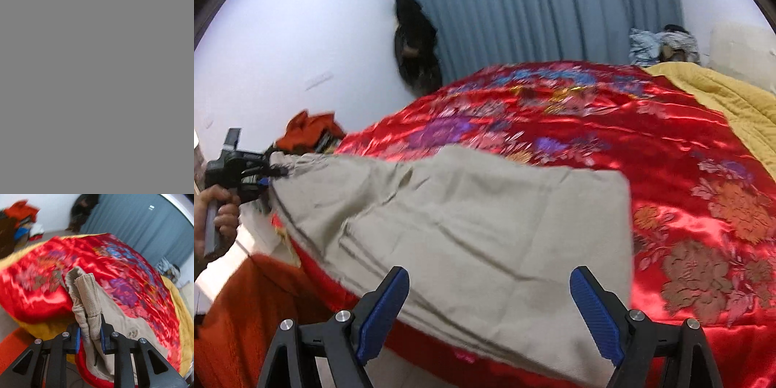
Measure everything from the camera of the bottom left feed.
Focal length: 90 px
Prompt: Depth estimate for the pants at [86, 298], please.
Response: 3.7 in

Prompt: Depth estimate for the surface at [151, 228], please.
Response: 60.4 in

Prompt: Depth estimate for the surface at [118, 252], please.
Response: 28.8 in

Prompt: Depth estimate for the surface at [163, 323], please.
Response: 16.8 in

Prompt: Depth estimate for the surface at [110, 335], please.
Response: 2.9 in

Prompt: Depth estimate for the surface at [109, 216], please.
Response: 67.2 in

